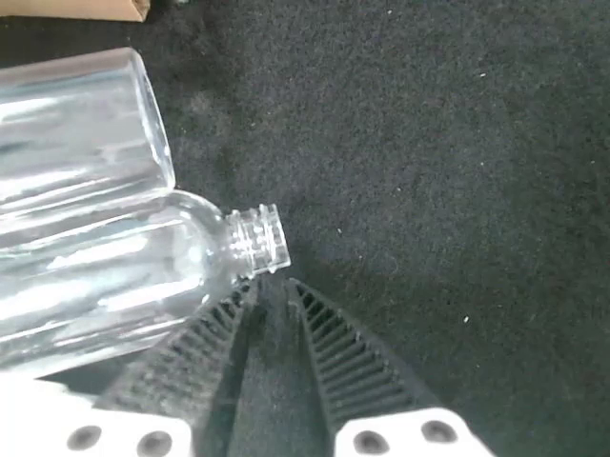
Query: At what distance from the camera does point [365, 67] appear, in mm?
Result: 154 millimetres
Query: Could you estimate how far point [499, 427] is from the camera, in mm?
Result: 143 millimetres
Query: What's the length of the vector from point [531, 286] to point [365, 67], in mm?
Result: 94 millimetres
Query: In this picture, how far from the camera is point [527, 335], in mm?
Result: 145 millimetres
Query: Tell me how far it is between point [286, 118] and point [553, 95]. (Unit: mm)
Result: 93 millimetres
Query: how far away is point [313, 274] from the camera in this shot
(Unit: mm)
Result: 149 millimetres
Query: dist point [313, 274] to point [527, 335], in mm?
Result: 74 millimetres
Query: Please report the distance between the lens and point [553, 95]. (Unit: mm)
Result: 150 millimetres
